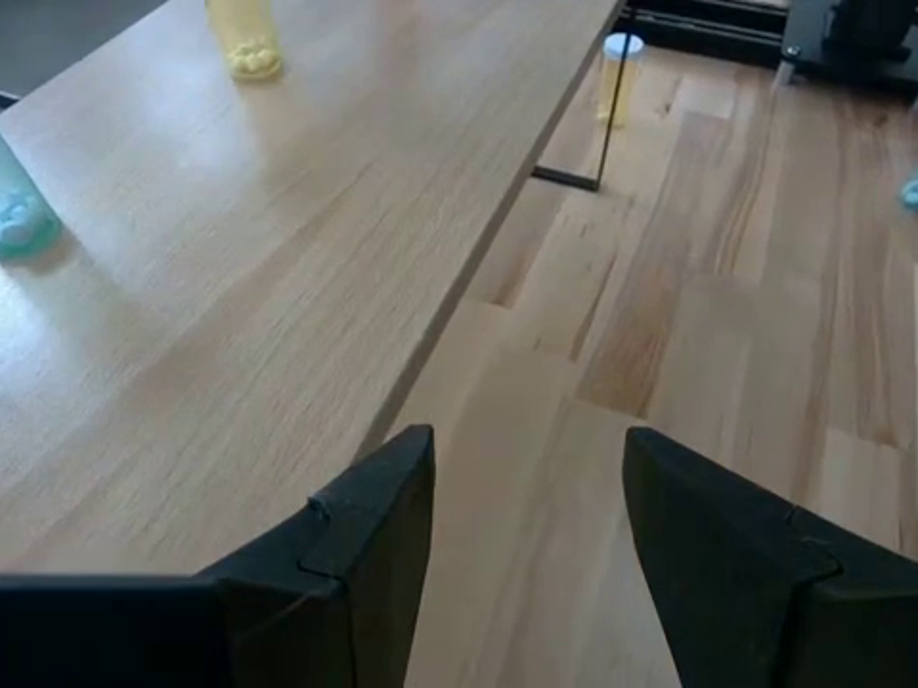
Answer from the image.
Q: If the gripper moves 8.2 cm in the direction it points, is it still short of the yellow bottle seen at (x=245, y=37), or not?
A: Yes
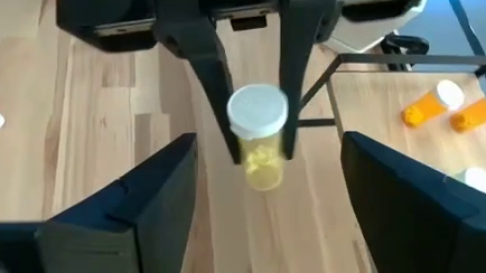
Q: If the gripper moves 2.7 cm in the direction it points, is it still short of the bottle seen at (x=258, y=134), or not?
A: Yes
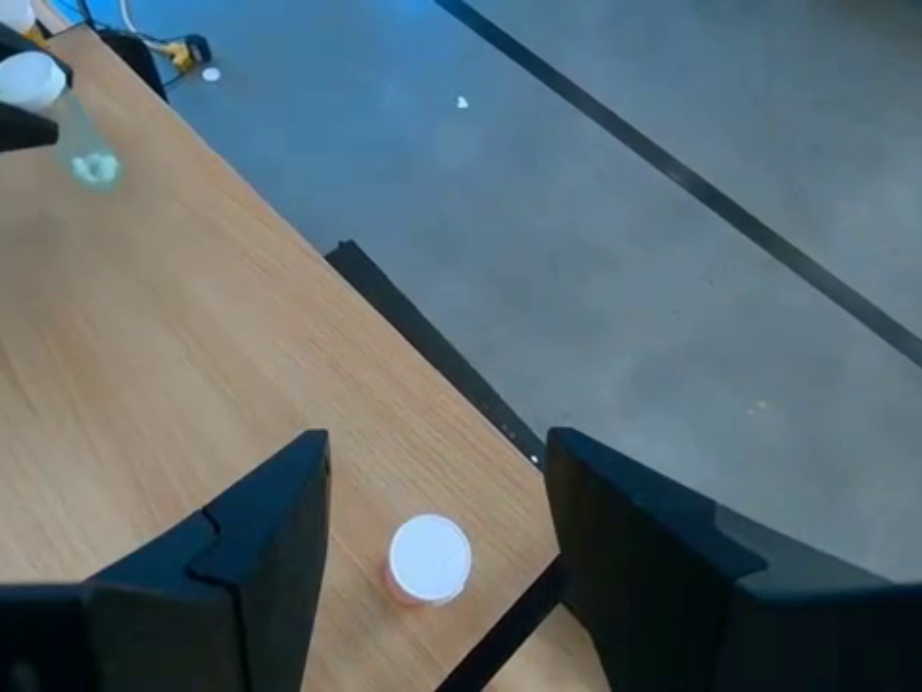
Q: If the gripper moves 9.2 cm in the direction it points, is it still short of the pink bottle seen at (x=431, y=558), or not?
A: No
